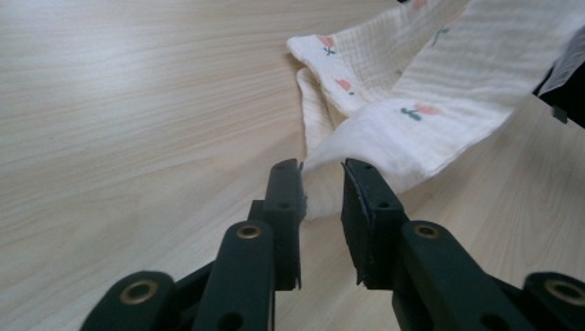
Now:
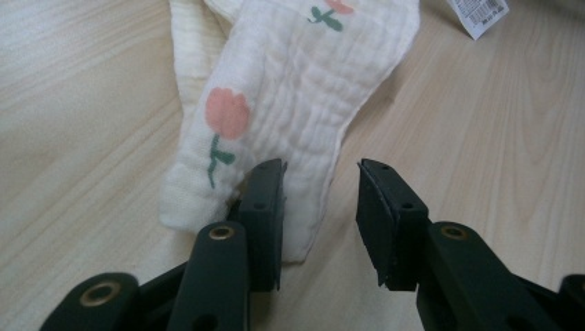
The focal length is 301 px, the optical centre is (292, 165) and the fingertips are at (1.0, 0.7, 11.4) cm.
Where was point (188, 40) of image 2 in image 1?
[312, 116]
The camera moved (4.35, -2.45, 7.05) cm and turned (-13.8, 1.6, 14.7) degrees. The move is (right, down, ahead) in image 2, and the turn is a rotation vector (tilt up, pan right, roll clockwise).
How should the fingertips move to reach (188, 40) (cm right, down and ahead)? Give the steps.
In image 1: (312, 116)
Lens distortion: small
Corrected for the turn = (312, 116) rotated by (13.8, -1.6, -14.7) degrees = (281, 35)
Shift in x = 281 - 188 = 93 px
Pixels from centre = 281 - 292 = -11 px
Depth = (focal length · move right - pixels from centre · move ahead) / shift = (301 · 4.35 - (-11) · 7.05) / 93 = (1309.35 - (-77.55)) / 93 = 1386.9 / 93 = 14.9 cm
Right of the camera = (x - centre x) · depth / focal length = (188 - 292) · 14.9 / 301 = -5.1 cm
Down from the camera = (y - centre y) · depth / focal length = (40 - 165) · 14.9 / 301 = -6.2 cm
Offset = (right, down, depth) - fingertips = (-5.1, -6.2, 14.9) - (1.0, 0.7, 11.4) = (-6.1, -6.9, 3.5) cm
Between the fingers? no
